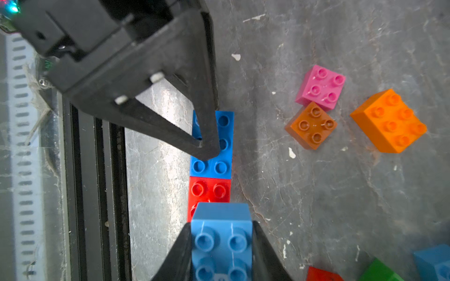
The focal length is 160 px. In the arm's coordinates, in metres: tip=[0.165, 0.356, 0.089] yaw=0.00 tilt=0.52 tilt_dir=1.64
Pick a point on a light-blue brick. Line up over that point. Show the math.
Light-blue brick: pixel (222, 234)
Where the gripper would land: (221, 230)
Gap right in the image ≈ 0.001 m
Gap up in the image ≈ 0.005 m (measured in the arm's xy plane; from this camera angle, the point appears below the landing spot)
Image right, in the arm's axes = (cos(yaw), sin(yaw)) = (cos(0.00), sin(0.00)) = (1.000, 0.000)
Image up, in the arm's axes = (-sin(yaw), cos(yaw)) = (0.000, 1.000)
Move = gap right * image right + gap up * image up = 0.001 * (1.000, 0.000) + 0.005 * (0.000, 1.000) = (0.001, 0.005) m
Target = tip + move = (0.165, 0.356) + (0.001, 0.005) = (0.166, 0.361) m
Length of the move = sqrt(0.001^2 + 0.005^2) = 0.005 m
Already lined up (within 0.02 m)? 0.005 < 0.02, so yes
